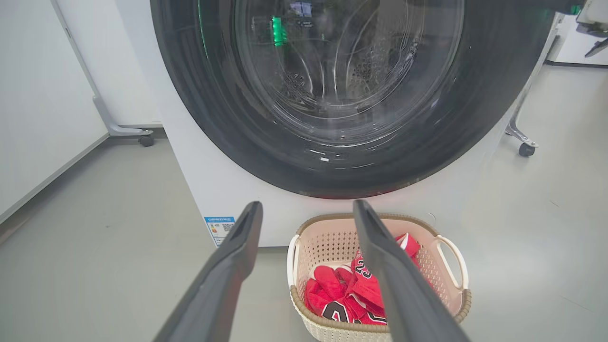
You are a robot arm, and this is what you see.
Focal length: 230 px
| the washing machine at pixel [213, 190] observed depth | 456mm |
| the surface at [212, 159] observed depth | 411mm |
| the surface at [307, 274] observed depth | 462mm |
